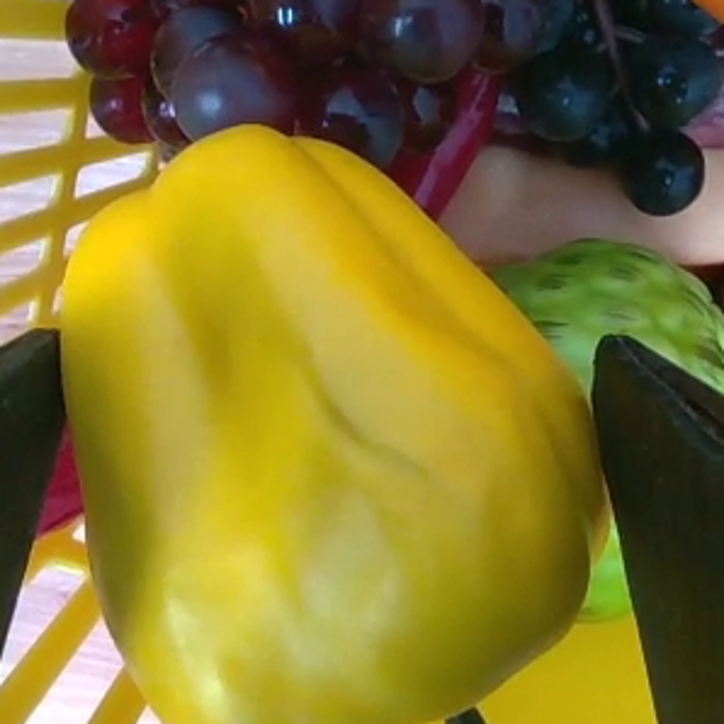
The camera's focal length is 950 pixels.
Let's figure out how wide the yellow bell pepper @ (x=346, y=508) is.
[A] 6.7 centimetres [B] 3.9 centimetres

[A] 6.7 centimetres

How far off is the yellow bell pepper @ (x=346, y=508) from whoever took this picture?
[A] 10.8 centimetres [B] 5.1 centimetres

[A] 10.8 centimetres

